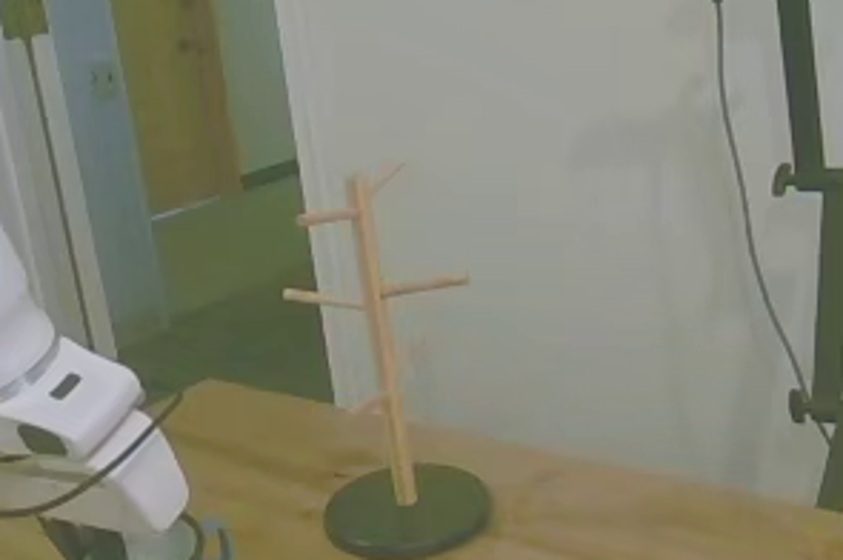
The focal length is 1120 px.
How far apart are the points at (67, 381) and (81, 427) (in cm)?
3.7
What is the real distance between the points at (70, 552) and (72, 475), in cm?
10.0
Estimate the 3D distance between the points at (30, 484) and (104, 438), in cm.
9.2
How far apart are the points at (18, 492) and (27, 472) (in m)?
0.03
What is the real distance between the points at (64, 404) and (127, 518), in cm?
8.9
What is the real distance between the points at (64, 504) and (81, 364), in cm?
10.1
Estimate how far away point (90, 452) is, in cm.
66.6
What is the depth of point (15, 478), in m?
0.73
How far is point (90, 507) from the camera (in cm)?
71.3
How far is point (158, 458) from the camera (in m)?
0.69
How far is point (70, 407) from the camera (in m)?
0.66
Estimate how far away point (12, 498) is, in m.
0.75
